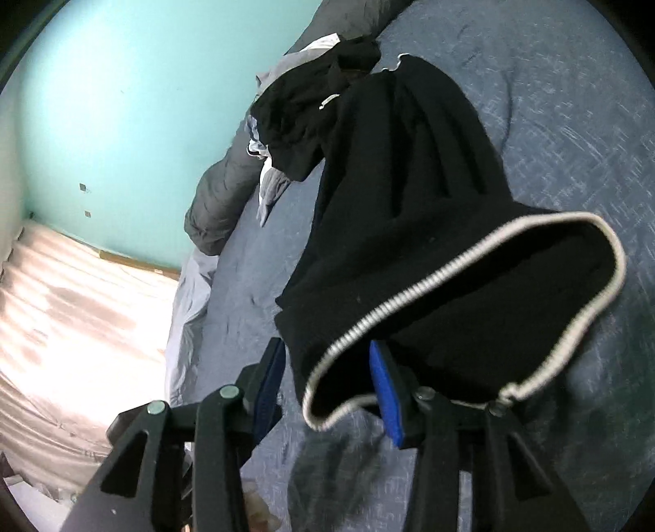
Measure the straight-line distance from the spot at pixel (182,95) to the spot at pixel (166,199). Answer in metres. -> I'd say 0.690 metres.
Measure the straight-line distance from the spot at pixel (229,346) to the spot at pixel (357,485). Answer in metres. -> I'd say 0.529 metres.
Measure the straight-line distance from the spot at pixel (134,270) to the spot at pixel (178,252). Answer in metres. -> I'd say 0.458 metres.
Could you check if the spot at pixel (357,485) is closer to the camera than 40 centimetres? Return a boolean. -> true
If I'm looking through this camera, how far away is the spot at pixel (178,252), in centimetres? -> The camera is 168.9 centimetres from the spot at pixel (178,252).
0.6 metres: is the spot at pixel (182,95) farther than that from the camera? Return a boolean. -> true
